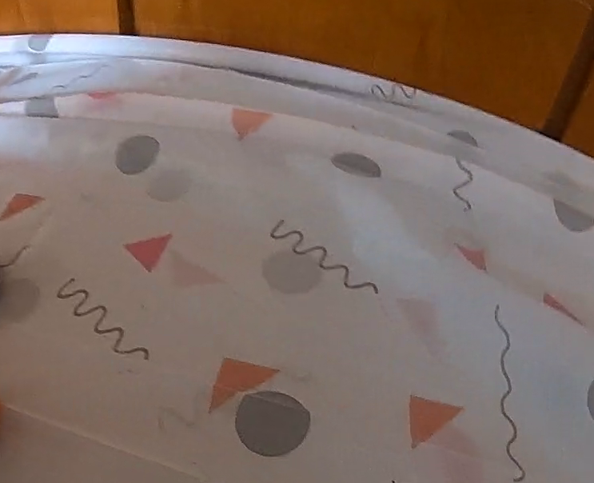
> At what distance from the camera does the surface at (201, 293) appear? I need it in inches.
I'd estimate 9.3 inches.
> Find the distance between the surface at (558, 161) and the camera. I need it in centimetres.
I'd say 34.8 centimetres.
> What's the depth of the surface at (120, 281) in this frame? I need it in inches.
That's 9.4 inches.
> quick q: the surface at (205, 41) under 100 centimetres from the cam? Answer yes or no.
yes
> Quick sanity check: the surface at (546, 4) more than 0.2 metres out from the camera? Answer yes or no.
yes
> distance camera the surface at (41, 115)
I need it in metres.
It's roughly 0.318 metres from the lens.
